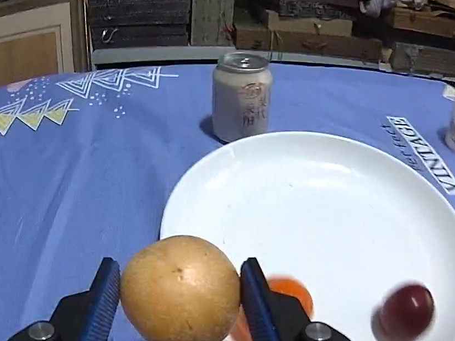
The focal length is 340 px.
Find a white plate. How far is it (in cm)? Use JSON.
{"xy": [328, 212], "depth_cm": 28.1}
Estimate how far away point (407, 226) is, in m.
0.256
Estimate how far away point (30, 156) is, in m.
0.370
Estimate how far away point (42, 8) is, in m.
1.056
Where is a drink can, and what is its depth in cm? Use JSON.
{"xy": [243, 78], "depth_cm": 32.2}
